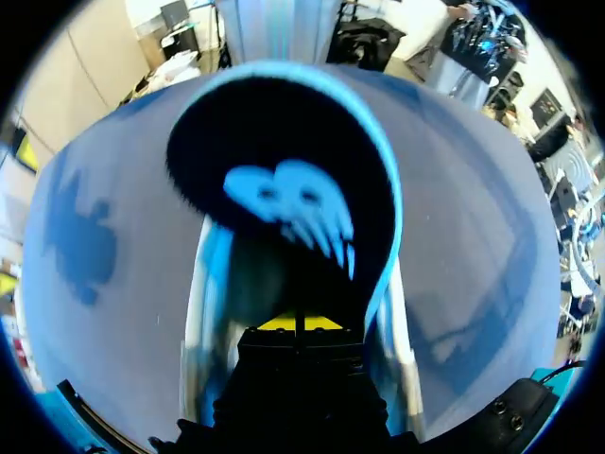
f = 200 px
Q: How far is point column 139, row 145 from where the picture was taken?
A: About 18.0 centimetres.
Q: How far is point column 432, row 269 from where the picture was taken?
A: About 15.3 centimetres.
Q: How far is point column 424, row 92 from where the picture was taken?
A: About 24.6 centimetres.
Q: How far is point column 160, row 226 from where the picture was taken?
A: About 15.2 centimetres.
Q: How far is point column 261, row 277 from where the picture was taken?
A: About 14.2 centimetres.
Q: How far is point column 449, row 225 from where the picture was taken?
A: About 16.7 centimetres.
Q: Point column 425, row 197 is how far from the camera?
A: About 17.5 centimetres.
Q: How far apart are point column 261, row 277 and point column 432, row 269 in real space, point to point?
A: About 15.1 centimetres.
